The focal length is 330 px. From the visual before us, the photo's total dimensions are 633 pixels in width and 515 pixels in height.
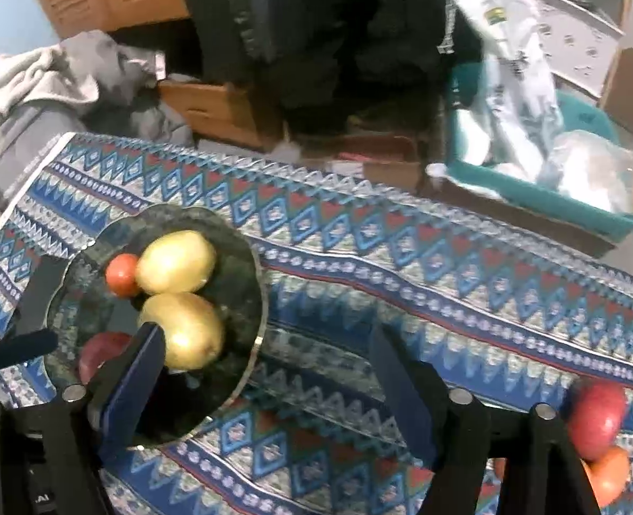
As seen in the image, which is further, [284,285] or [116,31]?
[116,31]

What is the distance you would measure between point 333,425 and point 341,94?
0.52 meters

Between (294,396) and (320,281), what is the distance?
10.2cm

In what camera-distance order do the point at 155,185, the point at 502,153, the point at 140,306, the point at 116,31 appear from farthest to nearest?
the point at 116,31 > the point at 502,153 > the point at 155,185 > the point at 140,306

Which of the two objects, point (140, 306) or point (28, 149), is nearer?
point (140, 306)

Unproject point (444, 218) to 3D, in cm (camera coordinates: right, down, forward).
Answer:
(12.6, -3.7, 30.2)

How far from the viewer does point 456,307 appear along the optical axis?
0.28 meters

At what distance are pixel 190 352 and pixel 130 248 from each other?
0.15 meters

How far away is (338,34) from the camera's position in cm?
41.3

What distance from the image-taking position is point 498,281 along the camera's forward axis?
27.9cm

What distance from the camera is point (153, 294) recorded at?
272mm

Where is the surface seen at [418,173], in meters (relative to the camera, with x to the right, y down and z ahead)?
(0.211, -0.165, 0.626)

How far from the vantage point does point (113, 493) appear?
19.4cm

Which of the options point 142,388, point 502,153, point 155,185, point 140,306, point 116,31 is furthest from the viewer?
point 116,31

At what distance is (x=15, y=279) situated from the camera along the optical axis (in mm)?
322

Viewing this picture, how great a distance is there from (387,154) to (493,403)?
0.56 m

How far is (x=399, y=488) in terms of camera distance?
0.21 m

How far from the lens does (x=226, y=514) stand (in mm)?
187

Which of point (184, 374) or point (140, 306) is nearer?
point (184, 374)

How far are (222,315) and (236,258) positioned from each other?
0.05 m

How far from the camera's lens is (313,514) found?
189mm

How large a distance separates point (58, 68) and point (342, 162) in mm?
622

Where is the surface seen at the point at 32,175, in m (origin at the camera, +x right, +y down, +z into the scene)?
(-0.492, -0.143, 0.400)
